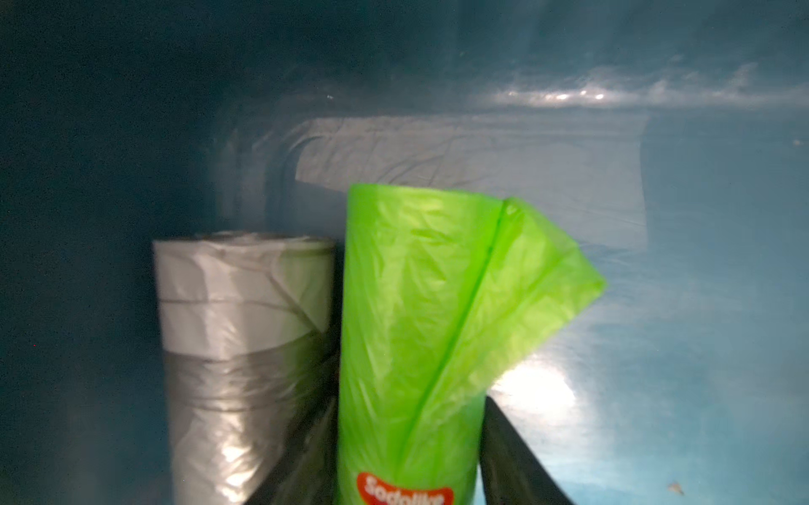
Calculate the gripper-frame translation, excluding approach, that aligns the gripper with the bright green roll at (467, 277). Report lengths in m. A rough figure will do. right: 0.01 / up: 0.05
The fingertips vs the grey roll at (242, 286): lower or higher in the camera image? lower
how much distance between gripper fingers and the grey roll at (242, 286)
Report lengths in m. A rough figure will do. 0.06
